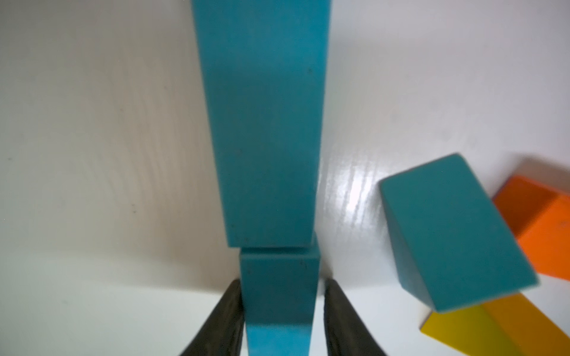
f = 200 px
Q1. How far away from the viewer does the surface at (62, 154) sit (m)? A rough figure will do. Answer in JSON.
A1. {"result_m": 0.07}

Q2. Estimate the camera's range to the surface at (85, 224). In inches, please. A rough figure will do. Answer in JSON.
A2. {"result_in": 3}

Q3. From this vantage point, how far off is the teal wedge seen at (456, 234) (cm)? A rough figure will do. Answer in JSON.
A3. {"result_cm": 6}

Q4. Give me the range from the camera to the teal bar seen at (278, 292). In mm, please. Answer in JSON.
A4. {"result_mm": 77}

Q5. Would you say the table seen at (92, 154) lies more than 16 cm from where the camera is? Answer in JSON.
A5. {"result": false}

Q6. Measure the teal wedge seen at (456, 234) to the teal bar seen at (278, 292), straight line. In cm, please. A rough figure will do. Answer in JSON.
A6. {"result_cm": 6}

